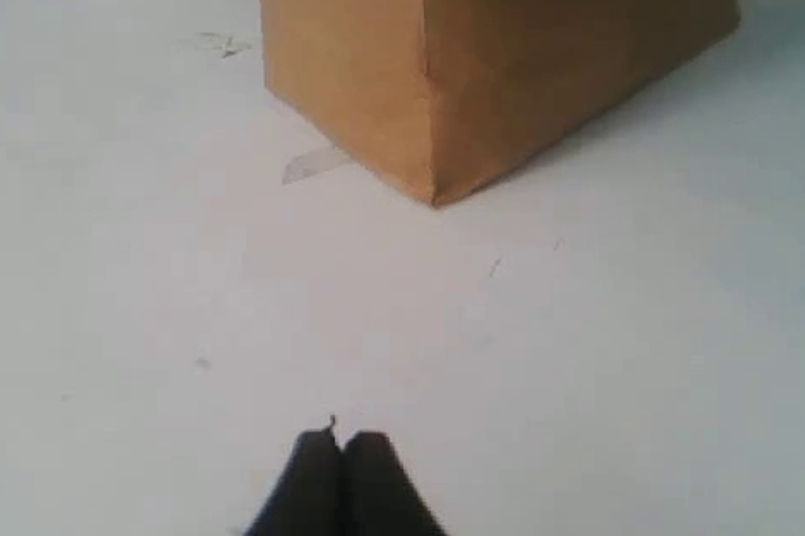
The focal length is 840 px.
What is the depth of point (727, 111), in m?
0.386
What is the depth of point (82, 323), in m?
0.360
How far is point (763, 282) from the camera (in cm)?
30.4
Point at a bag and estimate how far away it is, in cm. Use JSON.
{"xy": [446, 33], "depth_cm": 33.0}
